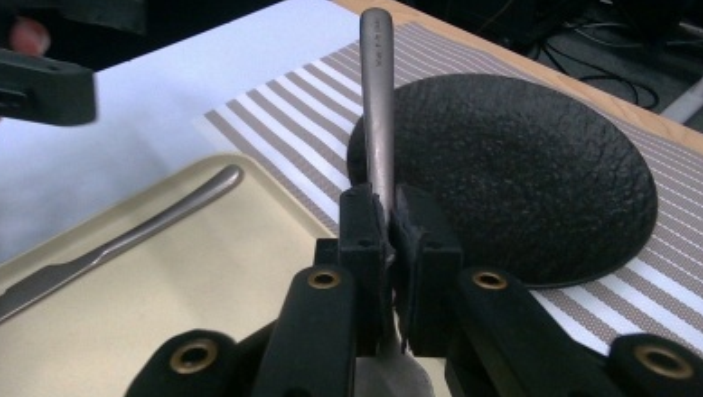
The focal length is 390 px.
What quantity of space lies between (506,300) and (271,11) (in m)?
0.51

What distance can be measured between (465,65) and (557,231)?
21.5cm

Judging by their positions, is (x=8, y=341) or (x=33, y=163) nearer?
(x=8, y=341)

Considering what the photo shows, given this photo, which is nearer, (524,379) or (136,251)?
(524,379)

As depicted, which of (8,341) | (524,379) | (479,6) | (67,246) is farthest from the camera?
(479,6)

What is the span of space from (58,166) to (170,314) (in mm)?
184

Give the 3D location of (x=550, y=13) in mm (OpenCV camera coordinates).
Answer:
(765, -715, 1518)

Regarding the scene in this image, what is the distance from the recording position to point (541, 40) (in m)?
1.61

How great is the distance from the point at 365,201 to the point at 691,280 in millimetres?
266

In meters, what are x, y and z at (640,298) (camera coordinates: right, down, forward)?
(0.172, 0.060, 0.236)

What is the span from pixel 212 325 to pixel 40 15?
187 mm

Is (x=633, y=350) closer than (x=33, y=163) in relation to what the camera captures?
Yes

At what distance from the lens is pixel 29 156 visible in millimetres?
323

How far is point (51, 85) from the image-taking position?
13.3 centimetres

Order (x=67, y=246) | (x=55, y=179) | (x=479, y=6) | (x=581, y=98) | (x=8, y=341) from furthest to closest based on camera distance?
1. (x=479, y=6)
2. (x=581, y=98)
3. (x=55, y=179)
4. (x=67, y=246)
5. (x=8, y=341)

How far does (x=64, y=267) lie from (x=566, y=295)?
0.31 metres

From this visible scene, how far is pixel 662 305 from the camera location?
9.17 inches

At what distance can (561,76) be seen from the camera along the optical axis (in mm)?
419

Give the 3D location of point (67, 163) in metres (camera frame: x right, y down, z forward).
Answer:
(-0.234, -0.029, 0.317)

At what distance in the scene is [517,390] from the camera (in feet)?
0.16

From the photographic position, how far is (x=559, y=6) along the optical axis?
5.023ft

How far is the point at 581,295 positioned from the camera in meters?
0.24

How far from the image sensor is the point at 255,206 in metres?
0.28
